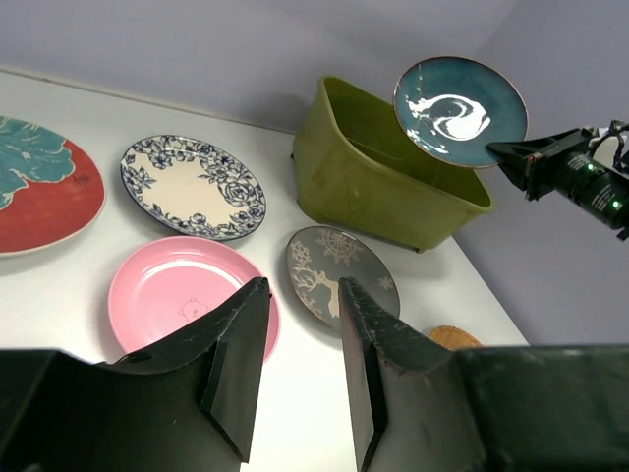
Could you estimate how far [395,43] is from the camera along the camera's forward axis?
0.81 metres

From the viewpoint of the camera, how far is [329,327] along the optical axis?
0.55 m

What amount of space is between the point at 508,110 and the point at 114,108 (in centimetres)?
62.1

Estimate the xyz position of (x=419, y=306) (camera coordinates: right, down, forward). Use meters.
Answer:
(0.184, 0.117, 0.693)

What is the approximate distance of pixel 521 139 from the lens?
56.2 centimetres

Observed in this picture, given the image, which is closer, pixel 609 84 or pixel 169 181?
pixel 169 181

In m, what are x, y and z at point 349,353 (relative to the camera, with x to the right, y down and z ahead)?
(0.009, 0.032, 0.110)

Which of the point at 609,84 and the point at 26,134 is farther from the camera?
the point at 609,84

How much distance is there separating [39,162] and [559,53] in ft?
3.05

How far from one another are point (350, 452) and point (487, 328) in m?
0.45

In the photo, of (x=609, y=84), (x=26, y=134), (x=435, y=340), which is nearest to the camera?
(x=26, y=134)

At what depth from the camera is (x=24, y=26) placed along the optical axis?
52.8 cm

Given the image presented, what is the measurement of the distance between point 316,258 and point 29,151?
0.41m

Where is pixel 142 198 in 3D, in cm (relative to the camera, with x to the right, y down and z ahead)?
(-23.3, -5.8, 50.9)

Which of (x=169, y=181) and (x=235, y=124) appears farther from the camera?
(x=235, y=124)

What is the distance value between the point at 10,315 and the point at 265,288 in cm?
34.4

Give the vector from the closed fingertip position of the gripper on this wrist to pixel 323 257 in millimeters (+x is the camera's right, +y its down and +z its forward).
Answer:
(17, 9, 481)

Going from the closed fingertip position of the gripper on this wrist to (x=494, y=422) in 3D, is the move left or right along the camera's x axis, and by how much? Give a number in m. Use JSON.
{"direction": "right", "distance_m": 0.020}

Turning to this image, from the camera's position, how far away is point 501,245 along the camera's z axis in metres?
0.87

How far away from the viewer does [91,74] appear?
24.10 inches

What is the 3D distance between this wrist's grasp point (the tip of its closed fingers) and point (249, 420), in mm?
54

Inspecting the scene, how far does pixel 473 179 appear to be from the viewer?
80.5 centimetres

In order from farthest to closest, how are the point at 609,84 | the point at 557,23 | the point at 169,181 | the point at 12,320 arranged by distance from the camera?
the point at 557,23, the point at 609,84, the point at 169,181, the point at 12,320

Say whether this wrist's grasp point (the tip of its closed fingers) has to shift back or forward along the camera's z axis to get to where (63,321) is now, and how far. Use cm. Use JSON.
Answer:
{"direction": "forward", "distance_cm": 22.4}

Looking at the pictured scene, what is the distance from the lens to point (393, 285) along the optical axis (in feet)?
2.16

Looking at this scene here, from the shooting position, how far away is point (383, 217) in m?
0.70

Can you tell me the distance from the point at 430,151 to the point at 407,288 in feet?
0.87
